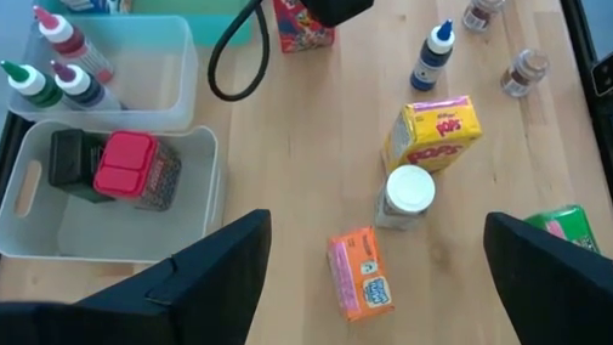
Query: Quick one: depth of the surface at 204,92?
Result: The depth is 516 mm.
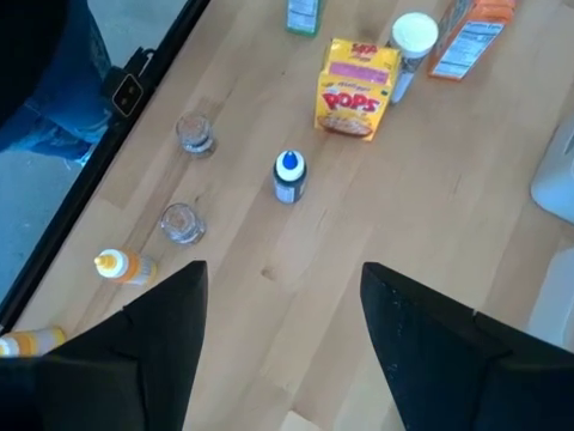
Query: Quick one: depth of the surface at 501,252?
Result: The depth is 459 mm.
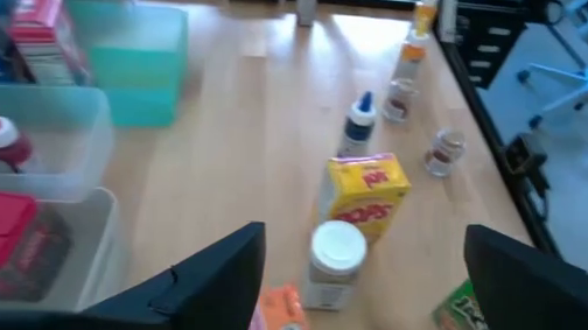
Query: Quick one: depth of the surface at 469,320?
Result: The depth is 315 mm.
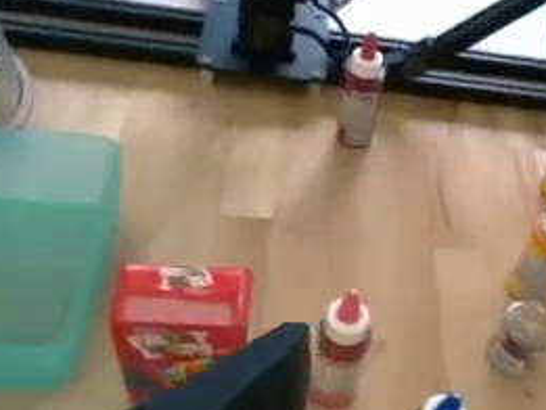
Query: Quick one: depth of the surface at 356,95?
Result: The depth is 620 mm.
